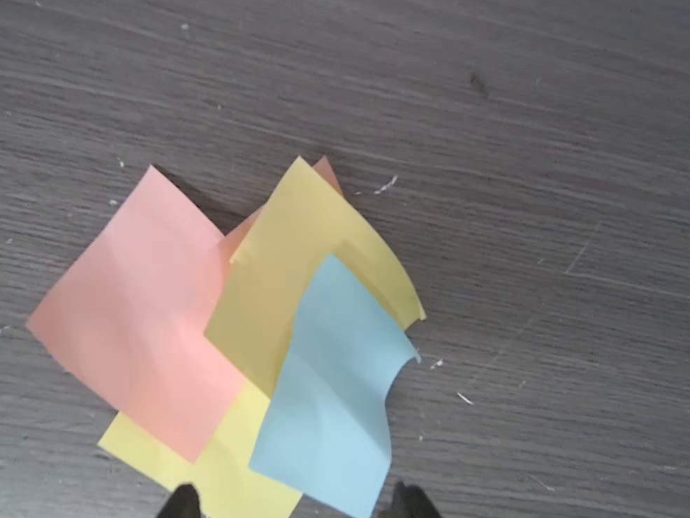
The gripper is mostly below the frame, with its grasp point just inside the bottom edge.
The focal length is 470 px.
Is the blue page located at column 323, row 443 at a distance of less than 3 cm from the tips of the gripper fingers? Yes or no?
No
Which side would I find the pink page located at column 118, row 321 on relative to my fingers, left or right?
left
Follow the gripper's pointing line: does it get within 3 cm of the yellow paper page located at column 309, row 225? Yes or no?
Yes
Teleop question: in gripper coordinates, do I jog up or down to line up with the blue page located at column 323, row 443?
Down
